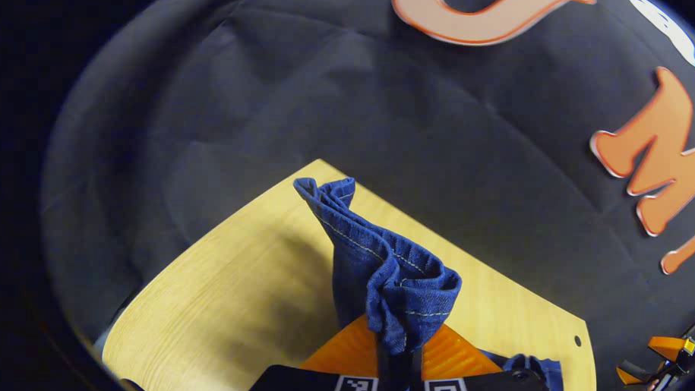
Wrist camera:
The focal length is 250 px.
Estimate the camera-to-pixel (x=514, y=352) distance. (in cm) 31.6 cm
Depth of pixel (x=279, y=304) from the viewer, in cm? 28.8 cm
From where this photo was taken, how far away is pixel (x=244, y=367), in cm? 19.2 cm
